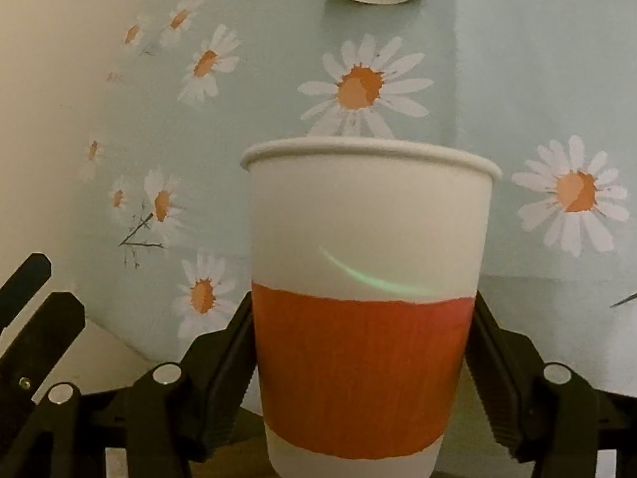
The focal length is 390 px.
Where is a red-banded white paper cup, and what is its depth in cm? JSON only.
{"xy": [365, 233], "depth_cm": 7.7}
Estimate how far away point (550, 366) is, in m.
0.075
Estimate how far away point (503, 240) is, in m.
0.126
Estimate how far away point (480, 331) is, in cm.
9.1
